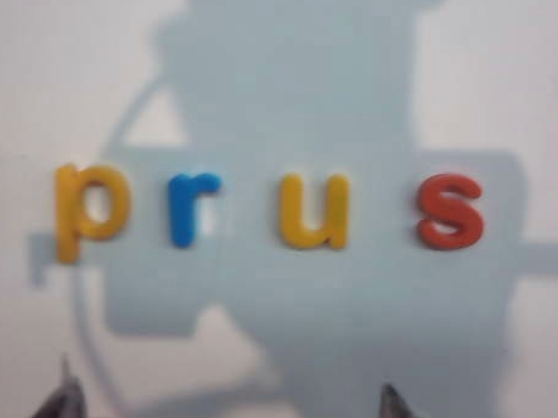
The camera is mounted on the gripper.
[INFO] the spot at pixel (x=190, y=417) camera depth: 0.198 m
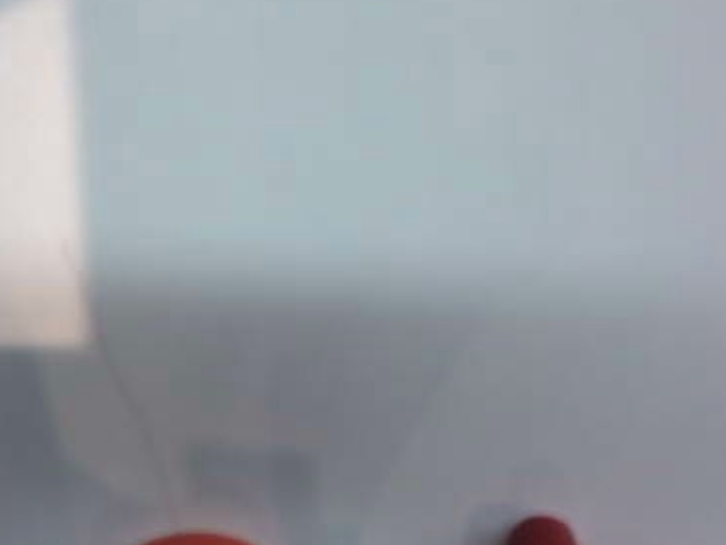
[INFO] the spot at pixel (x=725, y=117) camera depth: 0.089 m
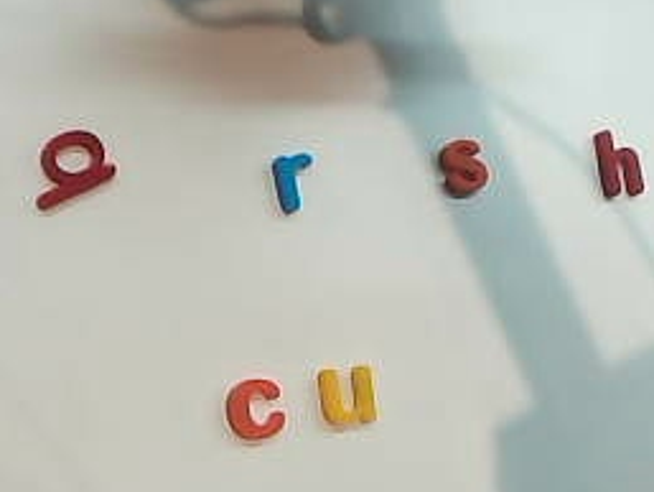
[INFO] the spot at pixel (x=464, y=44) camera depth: 0.528 m
